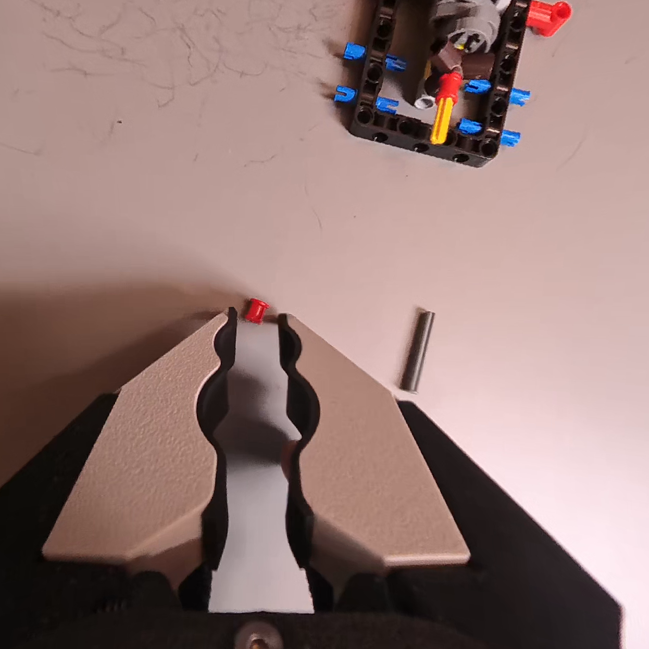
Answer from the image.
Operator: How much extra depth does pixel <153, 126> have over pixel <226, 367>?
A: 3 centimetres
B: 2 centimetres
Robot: A
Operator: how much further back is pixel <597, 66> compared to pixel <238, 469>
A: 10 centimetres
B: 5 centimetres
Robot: B
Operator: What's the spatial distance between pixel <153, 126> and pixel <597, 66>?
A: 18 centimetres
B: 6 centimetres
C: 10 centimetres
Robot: A
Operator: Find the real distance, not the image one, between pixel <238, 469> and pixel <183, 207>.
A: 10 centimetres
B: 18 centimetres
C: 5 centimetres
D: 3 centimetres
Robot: A
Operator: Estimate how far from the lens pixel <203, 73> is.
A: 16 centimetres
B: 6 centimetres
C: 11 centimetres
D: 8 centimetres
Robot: A
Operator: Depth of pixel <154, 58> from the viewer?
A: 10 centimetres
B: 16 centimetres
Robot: B
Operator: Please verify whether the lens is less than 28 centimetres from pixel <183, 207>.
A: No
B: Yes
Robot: B
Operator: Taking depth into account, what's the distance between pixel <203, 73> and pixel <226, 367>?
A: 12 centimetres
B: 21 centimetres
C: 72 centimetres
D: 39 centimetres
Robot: A
